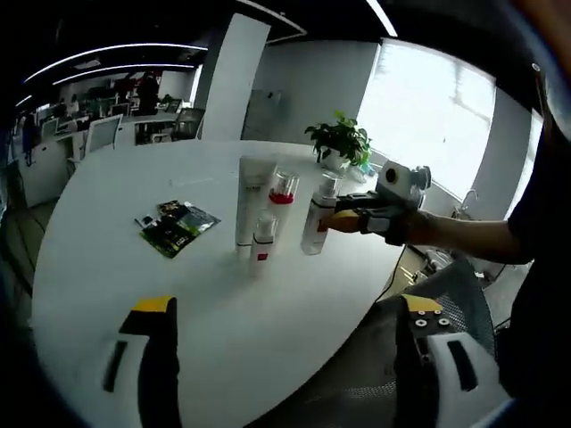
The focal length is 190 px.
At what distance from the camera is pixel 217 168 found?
0.67 m

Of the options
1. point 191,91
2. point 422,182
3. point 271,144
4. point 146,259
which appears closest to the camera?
point 422,182

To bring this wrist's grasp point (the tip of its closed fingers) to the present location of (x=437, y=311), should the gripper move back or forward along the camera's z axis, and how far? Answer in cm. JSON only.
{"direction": "back", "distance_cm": 5.7}

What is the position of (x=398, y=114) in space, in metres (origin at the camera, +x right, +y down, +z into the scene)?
(1.424, -1.298, 1.902)

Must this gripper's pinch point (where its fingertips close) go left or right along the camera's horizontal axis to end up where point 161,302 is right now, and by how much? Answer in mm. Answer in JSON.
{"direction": "left", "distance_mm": 72}

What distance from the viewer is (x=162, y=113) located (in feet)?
7.50

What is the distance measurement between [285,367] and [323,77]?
10.737 ft

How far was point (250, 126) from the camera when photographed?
3.54 m

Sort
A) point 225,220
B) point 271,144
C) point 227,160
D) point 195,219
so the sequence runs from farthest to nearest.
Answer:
point 271,144 > point 227,160 > point 225,220 > point 195,219

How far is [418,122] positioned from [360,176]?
1670 mm

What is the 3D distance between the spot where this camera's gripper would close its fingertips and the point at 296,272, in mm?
229

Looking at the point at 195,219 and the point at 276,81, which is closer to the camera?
the point at 195,219

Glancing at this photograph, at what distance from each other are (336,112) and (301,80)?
2.32m

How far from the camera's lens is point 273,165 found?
0.27m

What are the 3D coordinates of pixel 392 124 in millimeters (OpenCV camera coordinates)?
(1352, -1179, 2003)

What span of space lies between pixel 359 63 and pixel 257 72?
232.5cm

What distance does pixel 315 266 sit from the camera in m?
0.37

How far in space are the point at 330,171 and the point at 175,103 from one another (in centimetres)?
369.2

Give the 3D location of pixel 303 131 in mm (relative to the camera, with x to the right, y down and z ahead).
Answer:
(240, -1351, 2871)

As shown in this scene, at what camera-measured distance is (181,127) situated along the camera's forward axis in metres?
1.82

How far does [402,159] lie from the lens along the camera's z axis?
2038mm

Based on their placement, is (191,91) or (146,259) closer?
(146,259)

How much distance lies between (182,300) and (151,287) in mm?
60

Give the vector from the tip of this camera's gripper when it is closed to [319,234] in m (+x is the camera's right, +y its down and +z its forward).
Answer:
(0.045, -0.023, 0.134)

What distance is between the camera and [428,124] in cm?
165.6

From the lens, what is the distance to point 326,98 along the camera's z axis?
96.53 inches

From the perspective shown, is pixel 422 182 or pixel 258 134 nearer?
pixel 422 182
